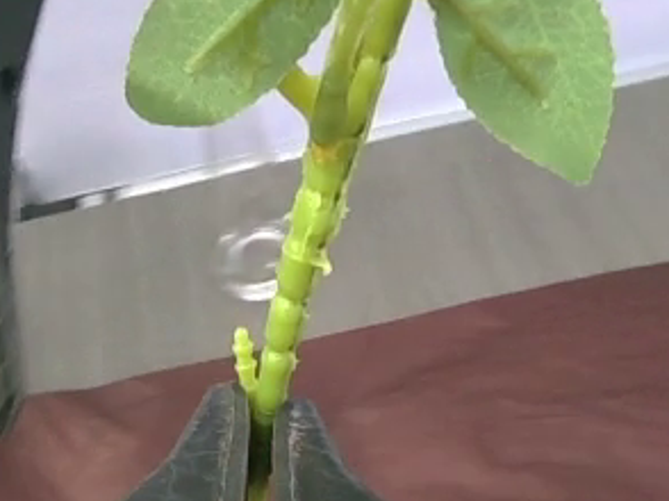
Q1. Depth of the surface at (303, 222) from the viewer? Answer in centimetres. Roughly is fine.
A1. 12

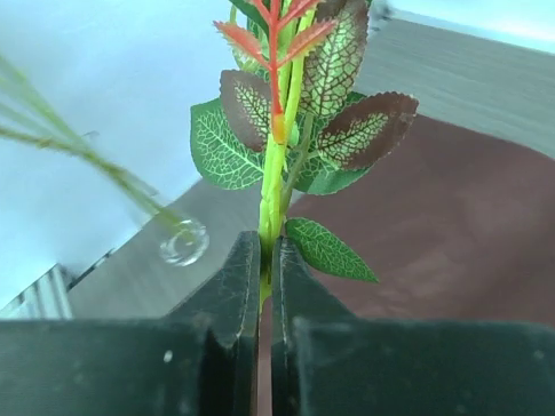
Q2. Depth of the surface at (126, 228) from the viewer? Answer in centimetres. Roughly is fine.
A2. 76

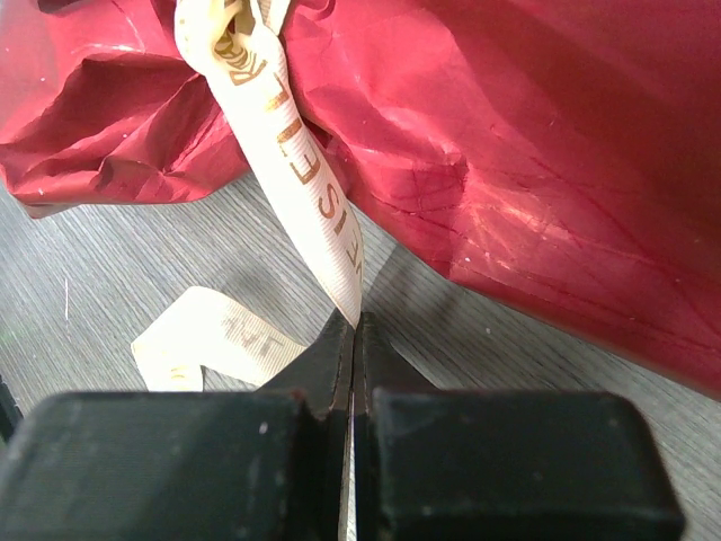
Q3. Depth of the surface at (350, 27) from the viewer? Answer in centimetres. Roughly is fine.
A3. 9

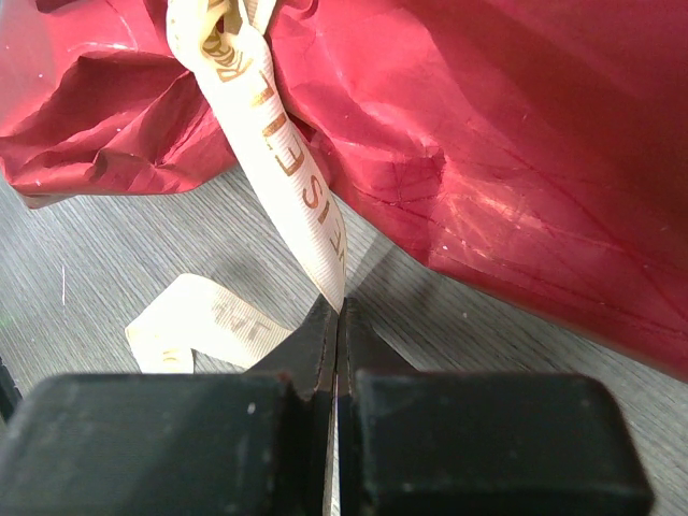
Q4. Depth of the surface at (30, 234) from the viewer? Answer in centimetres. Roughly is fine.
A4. 27

